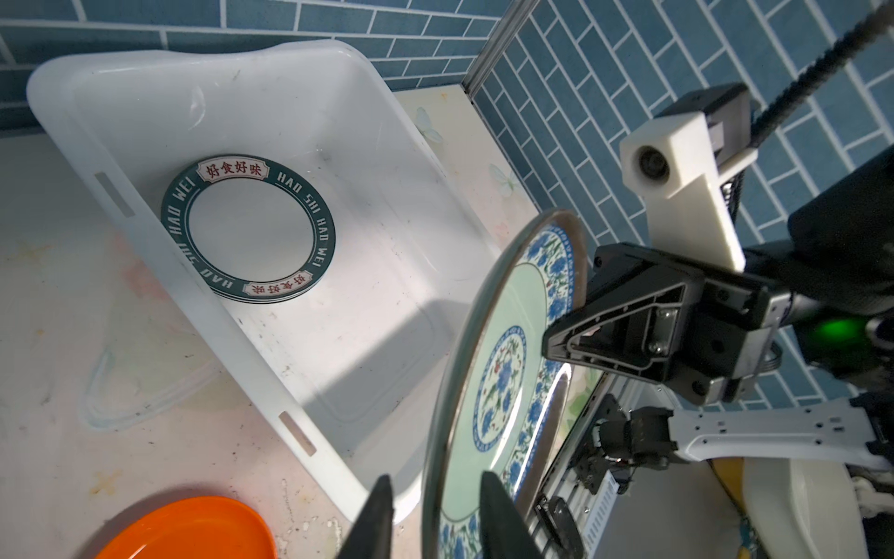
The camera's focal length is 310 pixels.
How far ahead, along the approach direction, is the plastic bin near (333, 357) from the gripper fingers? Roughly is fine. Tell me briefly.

27 centimetres from the fingertips.

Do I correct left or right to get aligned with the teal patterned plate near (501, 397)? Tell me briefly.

Right, as far as I can tell.

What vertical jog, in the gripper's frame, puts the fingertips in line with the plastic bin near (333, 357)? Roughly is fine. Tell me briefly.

It's 15 centimetres down.

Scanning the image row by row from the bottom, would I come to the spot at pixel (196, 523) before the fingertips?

Yes.

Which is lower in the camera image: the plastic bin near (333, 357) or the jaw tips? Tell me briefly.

The jaw tips are lower in the camera image.

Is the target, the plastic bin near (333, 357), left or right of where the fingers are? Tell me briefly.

The answer is left.

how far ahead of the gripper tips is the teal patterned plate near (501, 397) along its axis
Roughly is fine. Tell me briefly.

About 5 centimetres.

